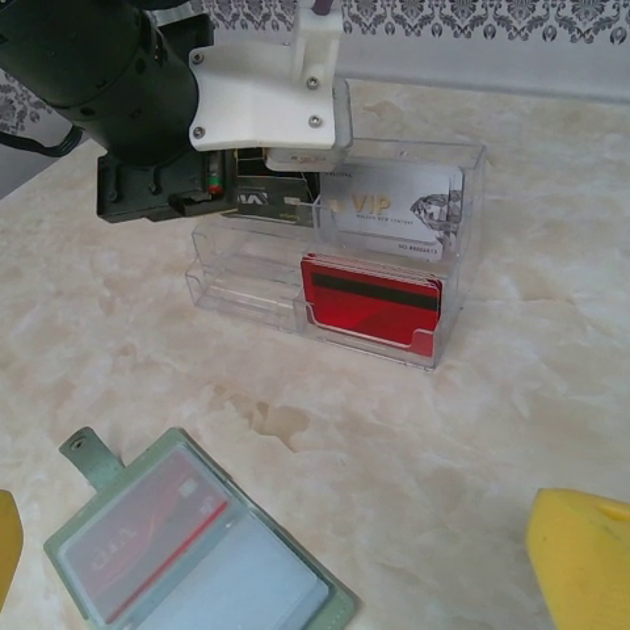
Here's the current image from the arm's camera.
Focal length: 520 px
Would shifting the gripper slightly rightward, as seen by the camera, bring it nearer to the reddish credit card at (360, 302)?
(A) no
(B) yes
B
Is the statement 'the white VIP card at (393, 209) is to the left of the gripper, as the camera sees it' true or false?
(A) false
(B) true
A
